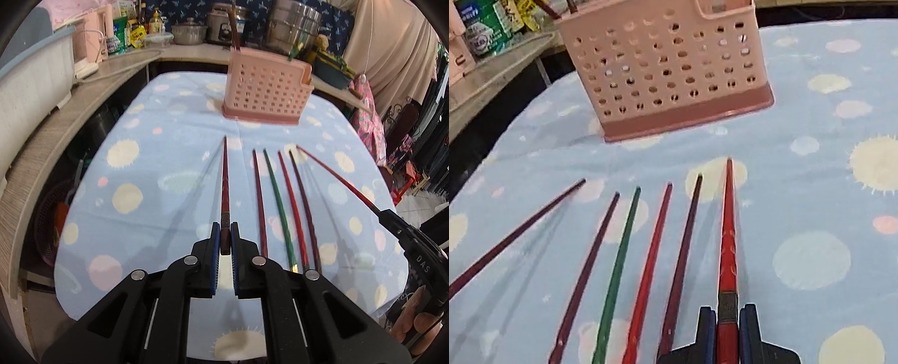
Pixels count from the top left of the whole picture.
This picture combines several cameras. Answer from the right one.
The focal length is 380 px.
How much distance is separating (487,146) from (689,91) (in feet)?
1.79

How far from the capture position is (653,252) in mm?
274

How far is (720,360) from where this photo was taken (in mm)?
109

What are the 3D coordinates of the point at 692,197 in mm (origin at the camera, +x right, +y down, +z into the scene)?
(15, 12, 307)

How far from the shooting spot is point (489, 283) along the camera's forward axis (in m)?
0.31

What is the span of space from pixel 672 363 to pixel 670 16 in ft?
1.01

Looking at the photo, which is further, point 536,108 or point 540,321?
point 536,108

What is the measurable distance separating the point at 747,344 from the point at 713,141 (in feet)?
0.89

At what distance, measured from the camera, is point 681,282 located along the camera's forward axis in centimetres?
24.7

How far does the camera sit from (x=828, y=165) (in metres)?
0.28

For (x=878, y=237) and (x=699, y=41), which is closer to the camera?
(x=878, y=237)

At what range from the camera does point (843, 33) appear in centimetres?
48.9

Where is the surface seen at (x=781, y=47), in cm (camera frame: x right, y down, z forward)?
(14.2, -18.9, 49.4)

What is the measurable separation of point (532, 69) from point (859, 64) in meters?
0.64

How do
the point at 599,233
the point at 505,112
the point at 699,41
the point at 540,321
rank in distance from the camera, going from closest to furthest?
the point at 540,321
the point at 599,233
the point at 699,41
the point at 505,112

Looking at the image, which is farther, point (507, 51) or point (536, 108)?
point (507, 51)

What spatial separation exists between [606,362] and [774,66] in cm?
38.1

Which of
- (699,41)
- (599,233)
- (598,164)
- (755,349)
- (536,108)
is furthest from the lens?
(536,108)

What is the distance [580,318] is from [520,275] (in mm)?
87

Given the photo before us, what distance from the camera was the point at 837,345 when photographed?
0.18 metres

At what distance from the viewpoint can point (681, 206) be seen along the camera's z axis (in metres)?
0.30

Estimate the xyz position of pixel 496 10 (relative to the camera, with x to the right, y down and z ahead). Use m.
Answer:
(-0.472, -0.452, 0.865)

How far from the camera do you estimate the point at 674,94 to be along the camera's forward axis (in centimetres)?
37.8
